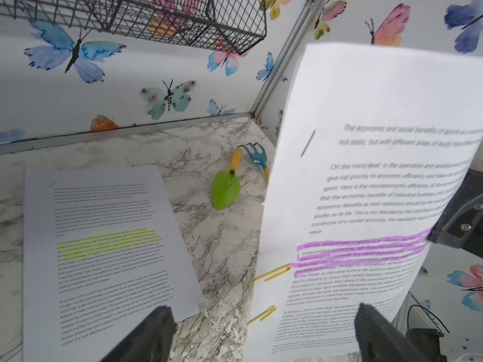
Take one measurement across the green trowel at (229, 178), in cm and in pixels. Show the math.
Actual span ≈ 6.1 cm
Endpoints: (214, 177), (238, 179)
Span in the image = √((238 - 214)² + (179 - 177)²) = 24 px
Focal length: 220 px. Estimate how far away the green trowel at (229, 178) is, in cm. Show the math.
Depth = focal length · actual span / span in the image = 220 · 6.1 / 24 = 55.9 cm
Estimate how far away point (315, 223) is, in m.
0.131
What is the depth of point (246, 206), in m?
0.567
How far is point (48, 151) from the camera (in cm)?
39.6
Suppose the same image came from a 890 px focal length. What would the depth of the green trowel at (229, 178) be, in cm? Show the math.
Depth = focal length · actual span / span in the image = 890 · 6.1 / 24 = 226.2 cm
